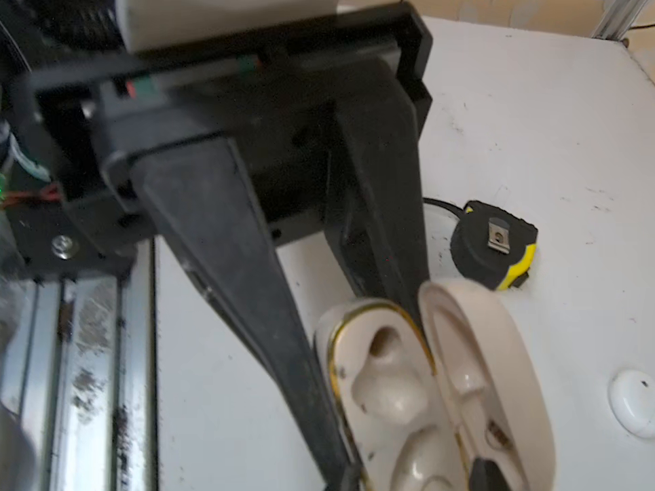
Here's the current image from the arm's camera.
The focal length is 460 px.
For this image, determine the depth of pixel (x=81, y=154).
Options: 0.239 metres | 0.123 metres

0.123 metres

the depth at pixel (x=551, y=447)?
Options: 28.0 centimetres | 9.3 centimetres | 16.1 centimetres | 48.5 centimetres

9.3 centimetres

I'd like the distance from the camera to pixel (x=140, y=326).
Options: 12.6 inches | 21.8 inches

12.6 inches

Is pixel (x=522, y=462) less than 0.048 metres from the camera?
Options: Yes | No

No

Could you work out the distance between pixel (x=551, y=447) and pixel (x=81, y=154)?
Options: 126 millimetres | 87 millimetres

126 millimetres

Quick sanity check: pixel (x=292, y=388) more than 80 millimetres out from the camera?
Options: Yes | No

Yes

